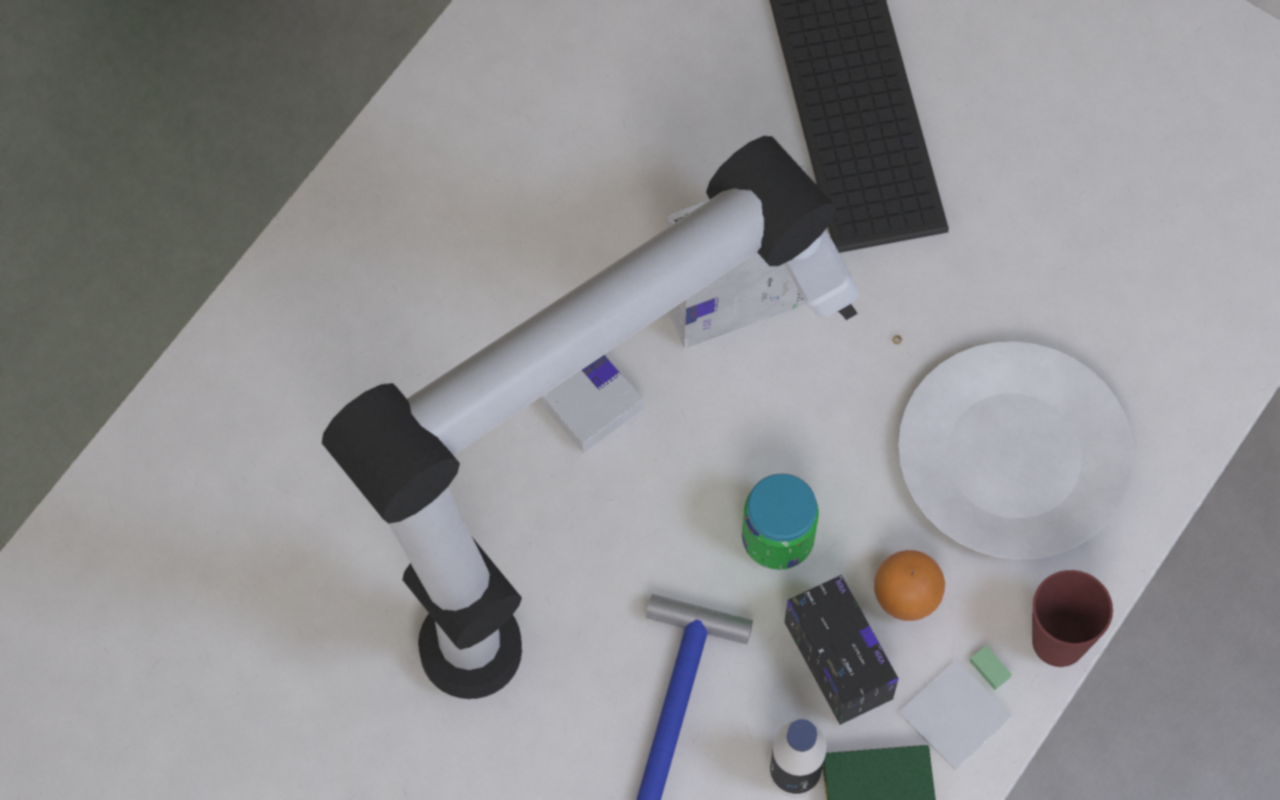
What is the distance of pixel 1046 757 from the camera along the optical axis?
3.964m

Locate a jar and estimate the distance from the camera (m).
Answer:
(780, 521), 3.201 m

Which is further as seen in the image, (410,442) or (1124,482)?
(1124,482)

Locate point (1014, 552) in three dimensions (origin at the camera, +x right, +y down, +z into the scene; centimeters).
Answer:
(39.6, 16.1, 327.0)

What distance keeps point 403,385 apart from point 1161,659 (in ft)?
3.916

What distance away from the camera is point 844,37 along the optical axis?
138.35 inches

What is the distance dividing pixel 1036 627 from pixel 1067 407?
0.298 meters

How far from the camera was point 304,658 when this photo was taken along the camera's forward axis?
3.242m

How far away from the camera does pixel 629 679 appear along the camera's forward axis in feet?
10.612

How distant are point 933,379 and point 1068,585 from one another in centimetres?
29.1

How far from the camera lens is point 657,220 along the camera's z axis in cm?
344.2

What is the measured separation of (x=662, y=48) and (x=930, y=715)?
2.755 feet

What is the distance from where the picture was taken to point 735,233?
277.9 cm

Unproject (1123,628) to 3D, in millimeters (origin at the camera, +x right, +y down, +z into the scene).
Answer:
(631, 298, 4032)

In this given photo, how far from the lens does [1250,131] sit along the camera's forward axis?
137.35 inches

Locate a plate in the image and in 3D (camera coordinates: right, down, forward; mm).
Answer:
(1016,450), at (406, 54, 3332)

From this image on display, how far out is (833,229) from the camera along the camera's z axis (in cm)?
342.3

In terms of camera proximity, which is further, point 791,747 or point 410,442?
point 791,747
